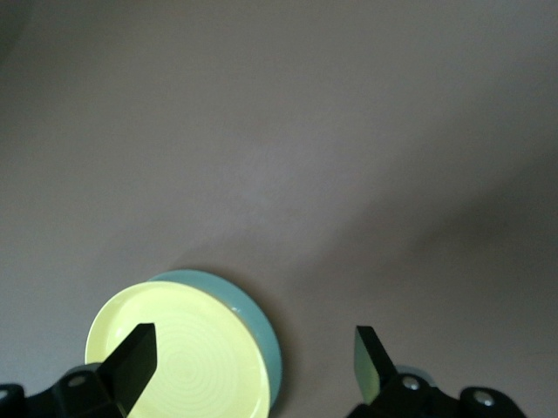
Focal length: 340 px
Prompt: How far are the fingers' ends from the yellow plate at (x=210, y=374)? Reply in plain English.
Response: I estimate 16.7 centimetres.

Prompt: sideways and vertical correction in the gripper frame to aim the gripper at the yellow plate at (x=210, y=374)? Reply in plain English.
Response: Move 5.1 centimetres to the left and 10.1 centimetres down.

